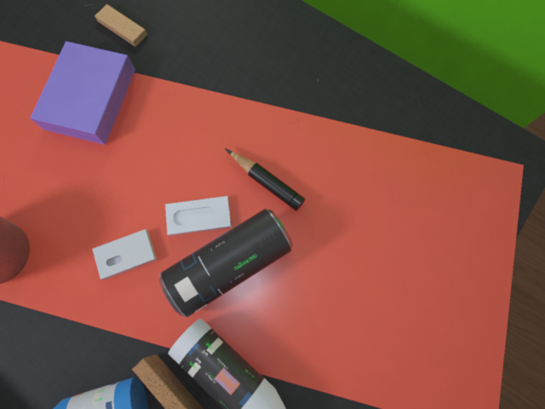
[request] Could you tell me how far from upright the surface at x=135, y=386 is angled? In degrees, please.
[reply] Approx. 0°.
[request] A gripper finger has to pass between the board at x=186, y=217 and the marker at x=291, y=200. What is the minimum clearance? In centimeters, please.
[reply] Approx. 3.4 cm.
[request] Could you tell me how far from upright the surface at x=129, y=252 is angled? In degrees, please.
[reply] Approx. 90°.
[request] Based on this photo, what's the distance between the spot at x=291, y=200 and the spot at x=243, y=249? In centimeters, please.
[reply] Approx. 8.7 cm.
